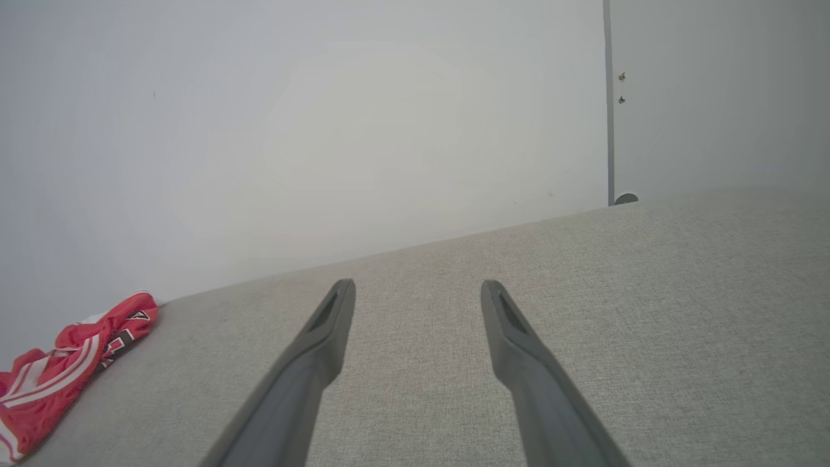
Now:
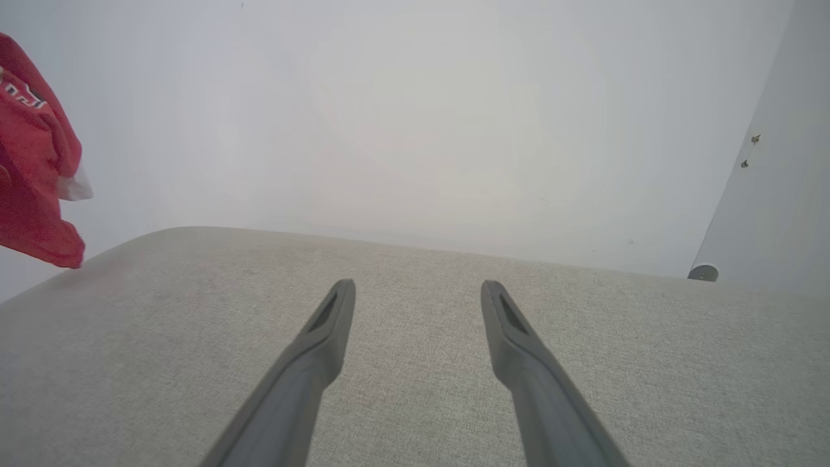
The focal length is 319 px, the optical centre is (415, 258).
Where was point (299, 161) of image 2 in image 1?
[247, 214]
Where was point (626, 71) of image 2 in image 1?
[490, 57]
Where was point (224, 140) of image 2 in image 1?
[173, 216]
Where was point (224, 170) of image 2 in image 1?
[181, 243]
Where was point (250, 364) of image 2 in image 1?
[237, 387]
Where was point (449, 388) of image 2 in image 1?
[396, 349]
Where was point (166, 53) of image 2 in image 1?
[98, 154]
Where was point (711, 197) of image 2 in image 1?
[599, 136]
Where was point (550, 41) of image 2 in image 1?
[422, 50]
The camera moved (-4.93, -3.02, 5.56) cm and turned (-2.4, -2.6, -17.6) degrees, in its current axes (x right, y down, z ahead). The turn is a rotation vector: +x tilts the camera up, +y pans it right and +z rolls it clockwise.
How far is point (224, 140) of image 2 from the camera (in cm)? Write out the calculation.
Match in image 1: (173, 216)
Lens distortion: small
Corrected for the turn = (173, 216) rotated by (2.4, 2.6, 17.6) degrees = (218, 136)
Shift in x = 218 - 224 = -6 px, too small to triangulate
Depth ≈ 66.7 cm
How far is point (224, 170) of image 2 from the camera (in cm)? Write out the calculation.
Match in image 1: (181, 243)
Lens distortion: small
Corrected for the turn = (181, 243) rotated by (2.4, 2.6, 17.6) degrees = (218, 164)
Shift in x = 218 - 224 = -6 px, too small to triangulate
Depth ≈ 70.8 cm
